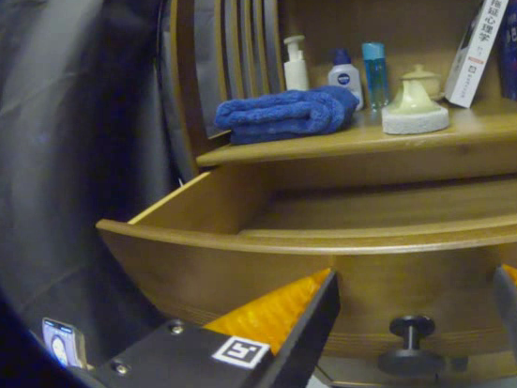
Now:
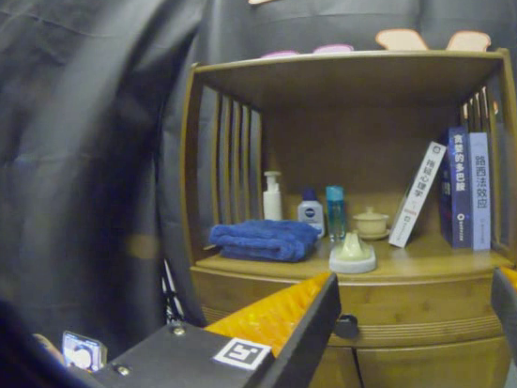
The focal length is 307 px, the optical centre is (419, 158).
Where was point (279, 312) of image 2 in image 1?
on the gripper
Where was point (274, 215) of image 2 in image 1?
[299, 85]
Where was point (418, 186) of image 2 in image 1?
[482, 29]
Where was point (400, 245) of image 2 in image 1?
[464, 105]
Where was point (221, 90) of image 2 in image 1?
out of view
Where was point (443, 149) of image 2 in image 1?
out of view
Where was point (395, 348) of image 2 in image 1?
hidden
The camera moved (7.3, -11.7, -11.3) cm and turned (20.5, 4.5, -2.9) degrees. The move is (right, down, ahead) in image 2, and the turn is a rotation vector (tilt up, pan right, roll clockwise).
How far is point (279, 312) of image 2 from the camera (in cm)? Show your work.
Match in image 1: it moves with the camera, so can't triangulate
Estimated depth ≈ 9.6 cm
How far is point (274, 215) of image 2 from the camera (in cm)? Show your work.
Match in image 1: (299, 85)
Lens distortion: too large to triangulate
Estimated depth ≈ 66.6 cm
